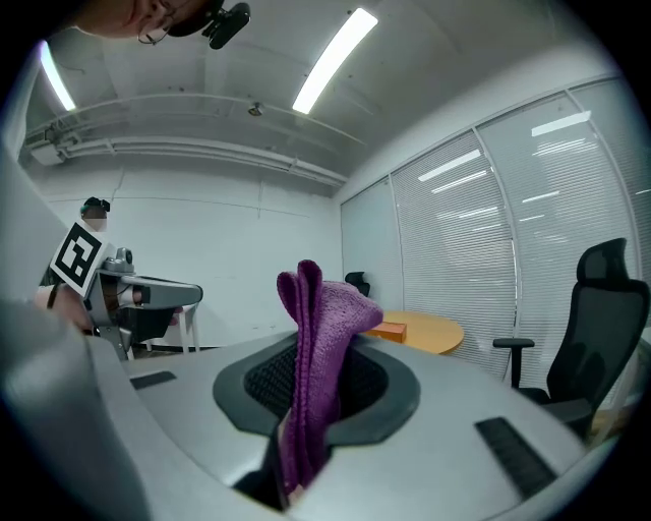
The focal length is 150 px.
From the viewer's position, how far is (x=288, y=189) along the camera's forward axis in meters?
2.61

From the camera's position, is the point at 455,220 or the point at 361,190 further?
the point at 361,190

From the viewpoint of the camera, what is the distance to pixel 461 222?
43.98 inches

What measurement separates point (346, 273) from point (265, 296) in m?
1.36

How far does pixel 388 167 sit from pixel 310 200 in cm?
147.9

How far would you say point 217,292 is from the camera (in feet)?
6.31

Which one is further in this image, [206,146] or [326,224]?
[326,224]

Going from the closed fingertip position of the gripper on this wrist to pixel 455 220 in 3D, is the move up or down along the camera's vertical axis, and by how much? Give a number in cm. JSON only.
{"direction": "up", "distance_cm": 40.1}

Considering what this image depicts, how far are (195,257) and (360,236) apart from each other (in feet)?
8.10

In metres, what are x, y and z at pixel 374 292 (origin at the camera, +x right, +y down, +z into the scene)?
(0.697, 0.484, 2.031)

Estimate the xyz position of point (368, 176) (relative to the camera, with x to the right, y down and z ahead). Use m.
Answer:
(0.688, -1.248, 2.169)

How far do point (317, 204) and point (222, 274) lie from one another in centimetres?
204.9

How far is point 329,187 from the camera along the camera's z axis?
9.953 feet

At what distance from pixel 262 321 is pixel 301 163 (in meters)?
2.50

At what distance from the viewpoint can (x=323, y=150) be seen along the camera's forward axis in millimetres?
2744

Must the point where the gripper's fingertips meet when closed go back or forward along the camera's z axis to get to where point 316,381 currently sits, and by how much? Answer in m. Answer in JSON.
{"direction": "back", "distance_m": 0.038}

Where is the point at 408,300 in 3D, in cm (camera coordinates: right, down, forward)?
(94.7, 48.7, 157.2)

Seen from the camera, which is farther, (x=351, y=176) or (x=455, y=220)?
(x=351, y=176)

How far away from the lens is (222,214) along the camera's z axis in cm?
205.2

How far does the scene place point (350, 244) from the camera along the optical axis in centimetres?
253.1

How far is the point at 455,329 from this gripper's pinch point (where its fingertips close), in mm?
1178

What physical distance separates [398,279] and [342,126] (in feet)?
9.03

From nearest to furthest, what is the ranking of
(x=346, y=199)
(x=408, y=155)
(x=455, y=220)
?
(x=455, y=220), (x=408, y=155), (x=346, y=199)

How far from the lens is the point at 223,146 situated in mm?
1598

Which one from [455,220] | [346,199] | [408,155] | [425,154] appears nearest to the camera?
[455,220]

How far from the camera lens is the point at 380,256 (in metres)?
1.98

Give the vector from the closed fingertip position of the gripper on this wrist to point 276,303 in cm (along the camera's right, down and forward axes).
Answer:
(-74.9, 67.9, 220.8)
